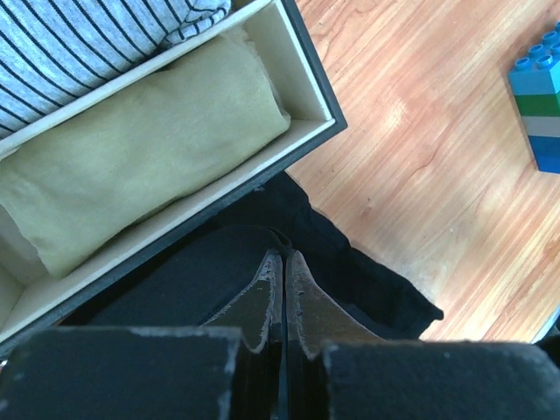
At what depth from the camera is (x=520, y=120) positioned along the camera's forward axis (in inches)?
11.45

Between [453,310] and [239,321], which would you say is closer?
[239,321]

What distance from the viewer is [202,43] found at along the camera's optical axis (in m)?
0.15

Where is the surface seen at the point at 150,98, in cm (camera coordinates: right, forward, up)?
(-5.0, 14.6, 4.3)

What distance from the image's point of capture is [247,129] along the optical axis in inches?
6.28

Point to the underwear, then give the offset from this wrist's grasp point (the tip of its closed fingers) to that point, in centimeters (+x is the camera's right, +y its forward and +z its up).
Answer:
(348,262), offset (4.4, 10.3, -1.7)

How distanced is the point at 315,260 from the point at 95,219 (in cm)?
13.7

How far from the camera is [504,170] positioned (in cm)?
29.8

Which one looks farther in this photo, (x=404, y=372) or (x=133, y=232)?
(x=133, y=232)

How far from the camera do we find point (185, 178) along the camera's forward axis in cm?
15.6

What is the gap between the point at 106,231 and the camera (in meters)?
0.15

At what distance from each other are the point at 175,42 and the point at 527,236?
1.090ft

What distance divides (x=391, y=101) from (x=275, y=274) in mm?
171

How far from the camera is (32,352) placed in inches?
1.33

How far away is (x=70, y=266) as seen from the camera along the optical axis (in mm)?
157

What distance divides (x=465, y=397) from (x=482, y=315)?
35.3 centimetres

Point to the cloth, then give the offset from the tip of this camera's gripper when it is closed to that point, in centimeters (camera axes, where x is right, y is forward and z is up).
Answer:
(322, 247), offset (2.5, 9.1, -0.5)

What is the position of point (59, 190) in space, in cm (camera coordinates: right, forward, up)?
(-8.3, 14.3, 0.7)

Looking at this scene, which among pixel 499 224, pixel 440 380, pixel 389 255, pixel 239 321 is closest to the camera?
pixel 440 380
